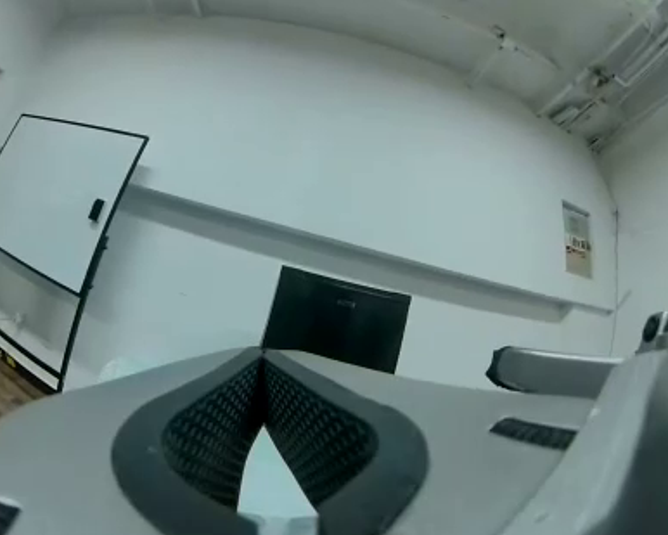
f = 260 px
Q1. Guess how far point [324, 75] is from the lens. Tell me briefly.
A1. The depth is 1.43 m.

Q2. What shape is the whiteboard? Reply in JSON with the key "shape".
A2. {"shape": "rectangular"}

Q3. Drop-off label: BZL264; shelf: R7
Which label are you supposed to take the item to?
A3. Label BZL264

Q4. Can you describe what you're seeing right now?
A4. I see my gripper's grey and black fingers in front of a white-walled room, with a whiteboard on the left and a dark, flat-faced object against the wall.

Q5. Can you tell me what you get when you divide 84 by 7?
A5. Dividing 84 by 7 gives 12.

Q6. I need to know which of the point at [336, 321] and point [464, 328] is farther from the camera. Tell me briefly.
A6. My answer is point [464, 328].

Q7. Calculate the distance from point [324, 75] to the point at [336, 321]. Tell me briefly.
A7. Best guess: 1.54 m.

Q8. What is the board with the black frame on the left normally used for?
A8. It is normally used for writing and drawing with erasable markers.

